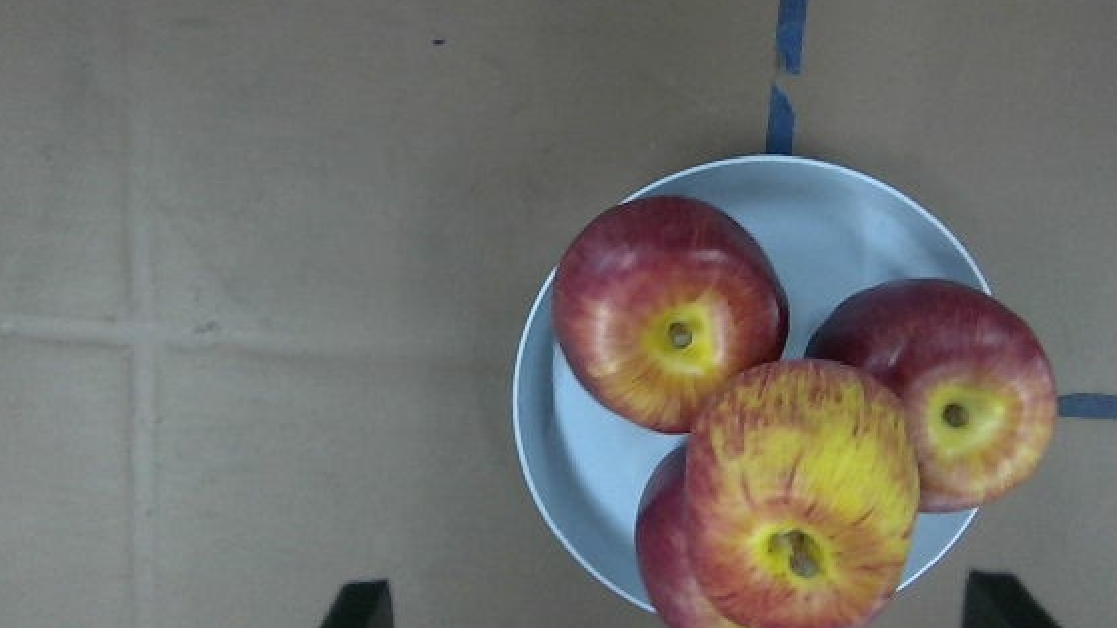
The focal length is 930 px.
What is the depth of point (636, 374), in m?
0.28
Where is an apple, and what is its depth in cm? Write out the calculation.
Position in the image: (967, 368)
Edges: (877, 285), (1022, 480)
Apparent size = √((1022 - 877)² + (480 - 285)²) = 243 px
True size ≈ 7.4 cm
Distance = focal length × true size / apparent size = 930 × 7.4 / 243 = 28.3 cm
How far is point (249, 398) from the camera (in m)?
0.35
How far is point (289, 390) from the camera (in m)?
0.35
